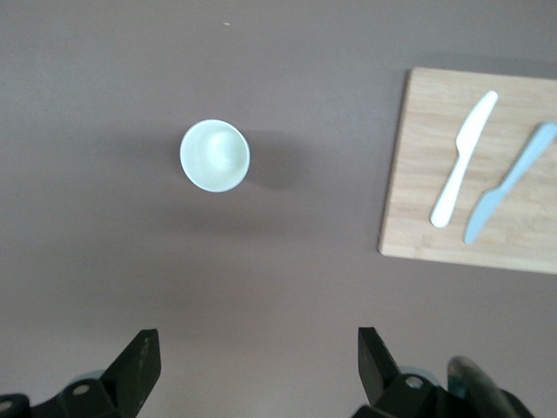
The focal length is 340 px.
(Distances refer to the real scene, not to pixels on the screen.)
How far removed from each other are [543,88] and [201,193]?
435 mm

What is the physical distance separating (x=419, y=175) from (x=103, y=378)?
15.68 inches

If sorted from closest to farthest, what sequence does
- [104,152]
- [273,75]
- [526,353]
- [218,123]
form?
[218,123]
[273,75]
[104,152]
[526,353]

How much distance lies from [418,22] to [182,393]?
61.4cm

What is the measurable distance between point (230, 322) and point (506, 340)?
398mm

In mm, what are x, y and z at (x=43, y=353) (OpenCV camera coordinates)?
(-372, 223, 522)

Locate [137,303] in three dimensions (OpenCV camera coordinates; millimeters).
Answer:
(-210, 137, 494)

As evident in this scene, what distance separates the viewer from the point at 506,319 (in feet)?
1.543

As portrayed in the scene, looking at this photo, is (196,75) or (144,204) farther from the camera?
(144,204)

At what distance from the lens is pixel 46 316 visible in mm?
507

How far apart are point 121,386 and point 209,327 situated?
0.403 metres

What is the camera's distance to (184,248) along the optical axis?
471mm

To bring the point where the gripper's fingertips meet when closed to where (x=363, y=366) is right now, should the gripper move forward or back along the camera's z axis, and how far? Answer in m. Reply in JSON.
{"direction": "back", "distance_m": 0.025}

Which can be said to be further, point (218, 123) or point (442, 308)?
point (442, 308)

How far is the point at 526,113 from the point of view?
0.396 m

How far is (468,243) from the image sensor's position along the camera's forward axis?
438mm

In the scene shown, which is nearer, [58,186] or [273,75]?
[273,75]

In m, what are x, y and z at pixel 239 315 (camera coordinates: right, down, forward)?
(-0.060, 0.153, 0.490)

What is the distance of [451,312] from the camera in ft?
1.549

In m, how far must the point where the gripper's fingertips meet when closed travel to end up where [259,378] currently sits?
0.401

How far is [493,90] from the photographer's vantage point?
392mm

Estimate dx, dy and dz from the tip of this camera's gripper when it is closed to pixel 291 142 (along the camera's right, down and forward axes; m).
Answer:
(0.025, -0.147, 0.268)

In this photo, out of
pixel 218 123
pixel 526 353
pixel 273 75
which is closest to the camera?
pixel 218 123

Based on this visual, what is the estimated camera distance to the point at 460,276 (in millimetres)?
460

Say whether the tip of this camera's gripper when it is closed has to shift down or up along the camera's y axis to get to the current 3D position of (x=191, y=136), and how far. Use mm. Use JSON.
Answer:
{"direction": "up", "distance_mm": 140}

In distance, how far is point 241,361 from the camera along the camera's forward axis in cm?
50.7

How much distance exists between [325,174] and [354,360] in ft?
0.922
